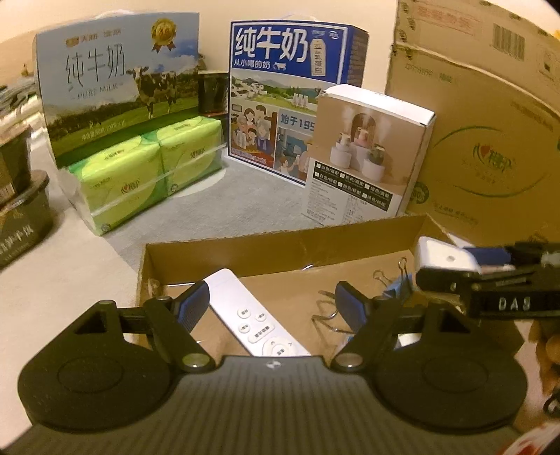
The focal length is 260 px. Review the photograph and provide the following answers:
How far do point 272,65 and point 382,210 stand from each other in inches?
11.00

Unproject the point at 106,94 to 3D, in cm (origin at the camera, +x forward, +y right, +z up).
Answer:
(27.8, -23.2, 17.8)

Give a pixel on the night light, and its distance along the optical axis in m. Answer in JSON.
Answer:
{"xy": [445, 257], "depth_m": 0.174}

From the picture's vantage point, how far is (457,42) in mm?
228

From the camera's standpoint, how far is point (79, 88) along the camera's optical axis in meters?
0.238

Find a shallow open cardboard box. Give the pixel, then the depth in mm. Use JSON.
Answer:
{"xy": [224, 253], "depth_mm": 251}

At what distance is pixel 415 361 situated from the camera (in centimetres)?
5.4

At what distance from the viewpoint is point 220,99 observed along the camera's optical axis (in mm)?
477

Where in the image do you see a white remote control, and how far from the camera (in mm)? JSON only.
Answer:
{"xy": [244, 315], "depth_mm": 222}

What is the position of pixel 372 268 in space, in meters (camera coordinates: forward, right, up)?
(0.303, 0.123, -0.057)

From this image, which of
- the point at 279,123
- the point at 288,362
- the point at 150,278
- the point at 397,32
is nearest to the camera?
the point at 288,362

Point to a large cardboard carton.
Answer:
(490, 122)

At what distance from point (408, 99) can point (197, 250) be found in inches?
13.82

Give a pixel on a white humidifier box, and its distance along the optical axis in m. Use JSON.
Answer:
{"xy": [364, 152], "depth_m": 0.276}

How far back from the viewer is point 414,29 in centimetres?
25.8

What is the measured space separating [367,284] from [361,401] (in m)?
0.256

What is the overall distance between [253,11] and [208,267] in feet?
3.900

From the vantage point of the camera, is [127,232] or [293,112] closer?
[127,232]

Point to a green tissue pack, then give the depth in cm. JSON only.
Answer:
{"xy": [139, 168], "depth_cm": 31.9}

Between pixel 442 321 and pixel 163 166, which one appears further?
pixel 163 166

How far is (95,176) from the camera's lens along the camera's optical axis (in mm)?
267

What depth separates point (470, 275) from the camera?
13.7 centimetres

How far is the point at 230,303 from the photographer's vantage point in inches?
9.06
